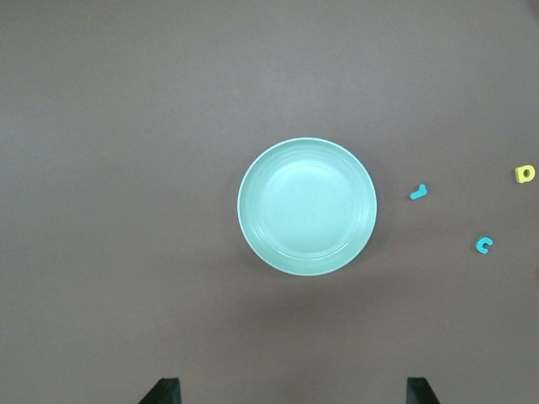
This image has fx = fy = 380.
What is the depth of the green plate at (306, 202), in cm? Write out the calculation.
Physical size ≈ 19.6 cm
Edges: (307, 137), (307, 275)
Size in pixels = 275 - 137 = 138 px
Depth = focal length · physical size / size in pixels = 380 · 19.6 / 138 = 54.0 cm
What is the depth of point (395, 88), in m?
0.534
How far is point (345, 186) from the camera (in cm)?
55.3
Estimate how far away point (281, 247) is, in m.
0.570
